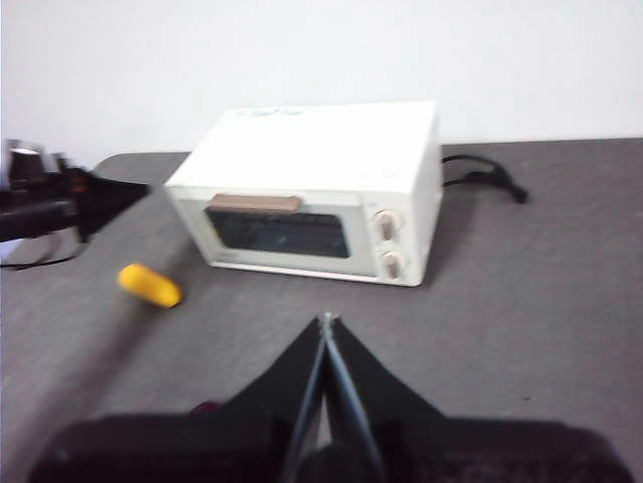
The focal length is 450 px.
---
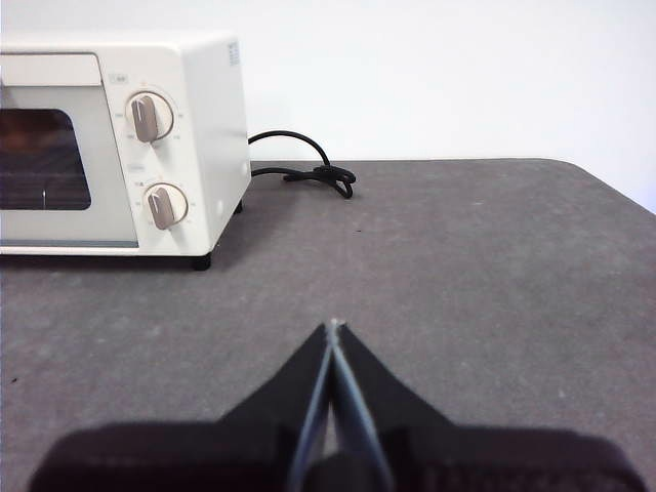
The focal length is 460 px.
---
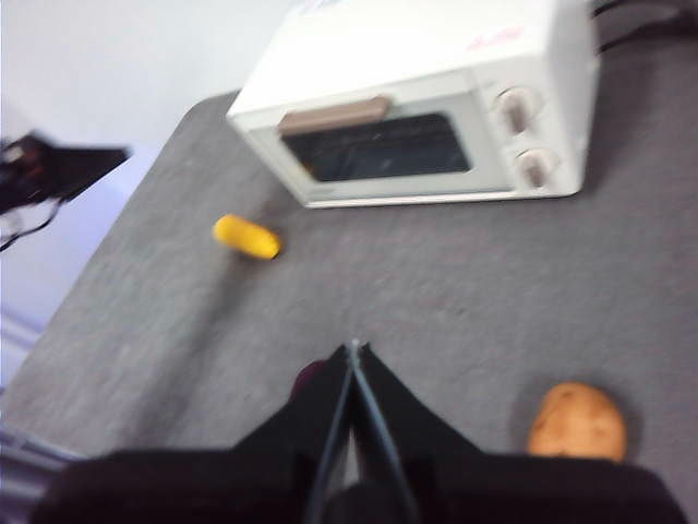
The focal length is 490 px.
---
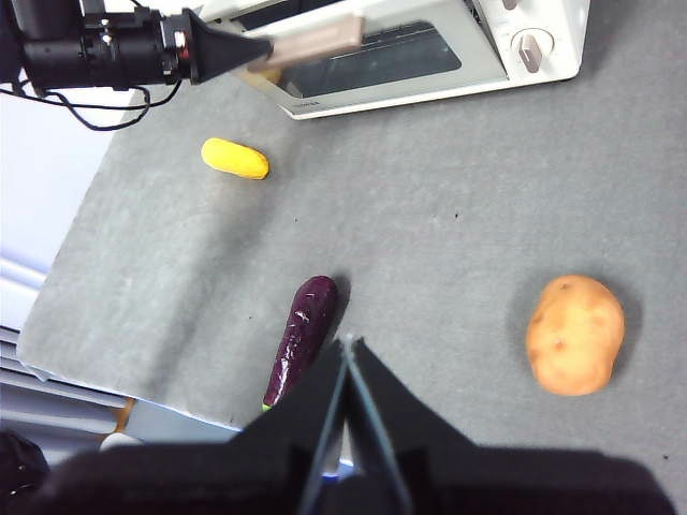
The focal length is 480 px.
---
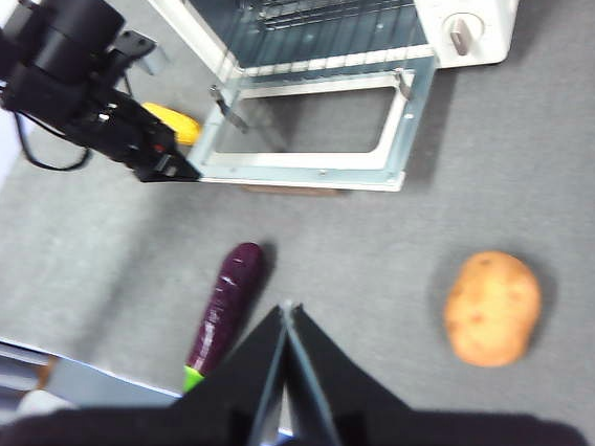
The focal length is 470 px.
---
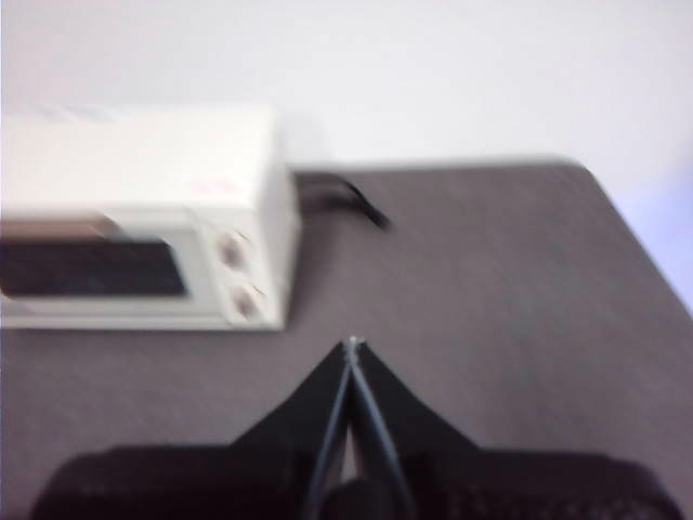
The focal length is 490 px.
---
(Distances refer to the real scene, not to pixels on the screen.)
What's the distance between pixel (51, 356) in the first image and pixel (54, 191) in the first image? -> Close to 35.3 cm.
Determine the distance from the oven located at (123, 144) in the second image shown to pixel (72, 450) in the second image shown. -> Best guess: 36.6 cm.
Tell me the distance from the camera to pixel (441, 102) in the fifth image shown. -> It's about 51.9 cm away.
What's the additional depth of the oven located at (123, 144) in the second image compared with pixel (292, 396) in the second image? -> I'd say 28.7 cm.
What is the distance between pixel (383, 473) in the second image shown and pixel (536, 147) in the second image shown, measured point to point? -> About 81.5 cm.
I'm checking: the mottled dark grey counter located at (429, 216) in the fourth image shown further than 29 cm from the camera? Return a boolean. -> true
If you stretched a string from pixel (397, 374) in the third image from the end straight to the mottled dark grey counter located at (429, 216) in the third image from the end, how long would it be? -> 17.0 cm
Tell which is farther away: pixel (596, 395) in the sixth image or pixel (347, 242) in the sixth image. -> Pixel (347, 242) in the sixth image is deeper.
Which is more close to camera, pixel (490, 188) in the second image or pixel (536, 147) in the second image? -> The nearer one is pixel (490, 188) in the second image.
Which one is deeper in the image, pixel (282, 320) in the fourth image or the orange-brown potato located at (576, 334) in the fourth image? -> Pixel (282, 320) in the fourth image, it's more distant.
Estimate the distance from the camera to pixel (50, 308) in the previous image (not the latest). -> Close to 67.3 cm.
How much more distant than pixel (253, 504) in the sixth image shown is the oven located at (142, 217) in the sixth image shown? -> 42.8 cm behind.
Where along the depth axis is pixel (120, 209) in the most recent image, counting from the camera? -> The camera is 47.5 cm from pixel (120, 209) in the most recent image.
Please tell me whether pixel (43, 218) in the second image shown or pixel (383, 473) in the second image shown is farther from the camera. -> Pixel (43, 218) in the second image shown lies farther out.
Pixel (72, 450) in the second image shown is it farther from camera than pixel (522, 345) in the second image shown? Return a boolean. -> false
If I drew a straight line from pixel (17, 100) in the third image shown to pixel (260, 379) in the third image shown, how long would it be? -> Roughly 130.4 cm in a straight line.
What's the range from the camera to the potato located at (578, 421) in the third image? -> About 36.3 cm from the camera.
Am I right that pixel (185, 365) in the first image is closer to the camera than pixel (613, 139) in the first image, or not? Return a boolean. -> true
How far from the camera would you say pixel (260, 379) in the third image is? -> I'd estimate 59.6 cm.
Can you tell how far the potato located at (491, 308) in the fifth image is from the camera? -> The potato located at (491, 308) in the fifth image sits about 35.4 cm away.
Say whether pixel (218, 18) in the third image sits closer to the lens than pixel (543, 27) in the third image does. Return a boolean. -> false
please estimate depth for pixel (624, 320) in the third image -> Looks like 44.1 cm.
